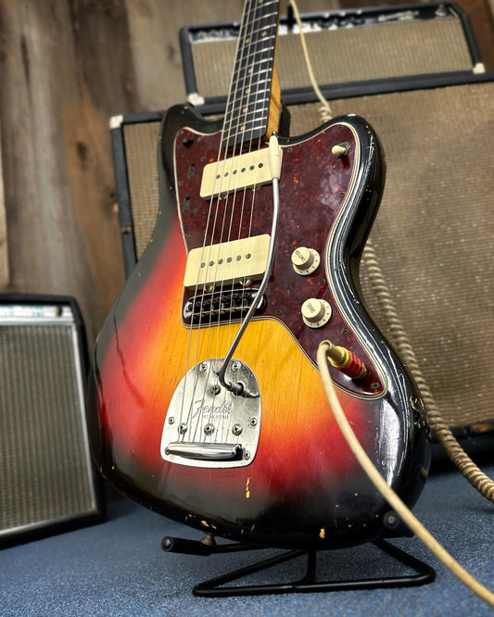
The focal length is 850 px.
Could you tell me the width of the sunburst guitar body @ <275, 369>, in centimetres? ~39.5 cm
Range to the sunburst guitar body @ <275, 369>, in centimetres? ~82.0 cm
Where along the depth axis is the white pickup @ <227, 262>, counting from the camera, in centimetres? ~91.1 cm
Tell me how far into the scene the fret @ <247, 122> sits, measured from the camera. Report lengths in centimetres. ~100.5 cm
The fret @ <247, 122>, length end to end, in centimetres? ~5.1 cm
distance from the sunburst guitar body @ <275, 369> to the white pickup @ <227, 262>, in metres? ~0.149 m
